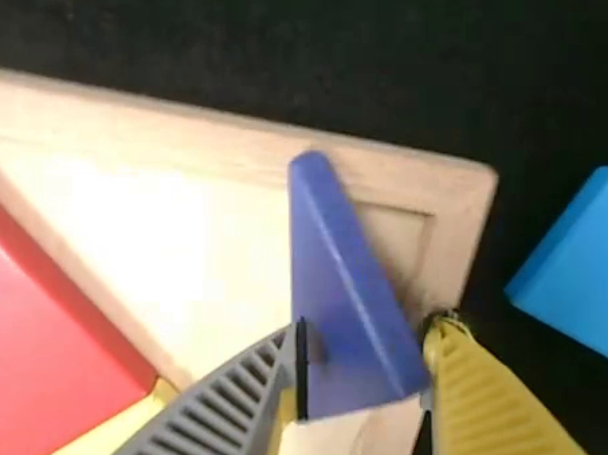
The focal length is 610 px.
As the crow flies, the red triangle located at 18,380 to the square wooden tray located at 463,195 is 99 mm.
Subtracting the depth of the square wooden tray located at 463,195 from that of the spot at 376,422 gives 20 mm.
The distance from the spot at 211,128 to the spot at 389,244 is 42 mm.
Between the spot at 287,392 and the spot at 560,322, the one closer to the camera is the spot at 287,392.
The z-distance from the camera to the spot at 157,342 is 132 mm.
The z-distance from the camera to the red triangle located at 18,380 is 131 mm.
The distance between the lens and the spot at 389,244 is 123 mm.
